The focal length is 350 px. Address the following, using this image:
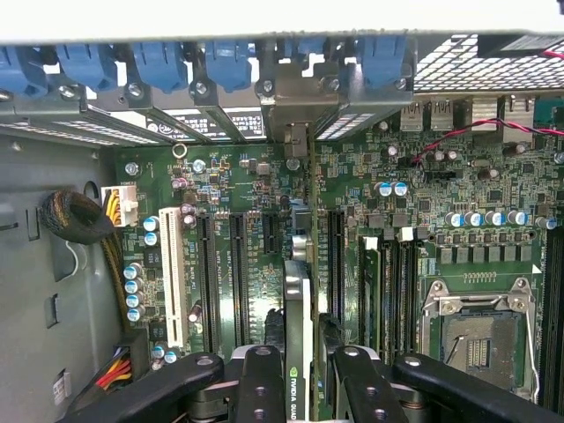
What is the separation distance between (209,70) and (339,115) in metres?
0.049

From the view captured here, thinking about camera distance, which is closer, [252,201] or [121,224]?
[121,224]

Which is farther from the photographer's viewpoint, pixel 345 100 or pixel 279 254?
pixel 279 254

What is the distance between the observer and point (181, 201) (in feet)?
0.713

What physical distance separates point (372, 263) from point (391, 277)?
2.7cm

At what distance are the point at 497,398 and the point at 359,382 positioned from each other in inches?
1.23

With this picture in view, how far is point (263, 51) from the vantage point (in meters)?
0.101

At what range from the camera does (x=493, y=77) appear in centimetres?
15.6

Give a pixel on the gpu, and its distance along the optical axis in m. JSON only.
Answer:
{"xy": [298, 300], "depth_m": 0.150}

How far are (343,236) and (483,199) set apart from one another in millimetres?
94

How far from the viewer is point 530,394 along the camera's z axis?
234 millimetres

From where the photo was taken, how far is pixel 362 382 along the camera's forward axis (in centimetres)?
8.5

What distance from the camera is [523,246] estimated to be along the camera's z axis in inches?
8.59

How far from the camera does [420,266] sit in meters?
0.224

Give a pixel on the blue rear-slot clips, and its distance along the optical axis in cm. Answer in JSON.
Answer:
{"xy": [229, 67], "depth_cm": 9.4}

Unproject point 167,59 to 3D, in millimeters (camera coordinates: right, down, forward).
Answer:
(-30, -42, 92)

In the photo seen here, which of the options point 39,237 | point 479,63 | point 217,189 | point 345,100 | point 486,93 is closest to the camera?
point 345,100

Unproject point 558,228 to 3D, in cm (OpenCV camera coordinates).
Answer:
(17.9, 0.8, 22.1)

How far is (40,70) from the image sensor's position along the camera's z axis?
0.324 ft
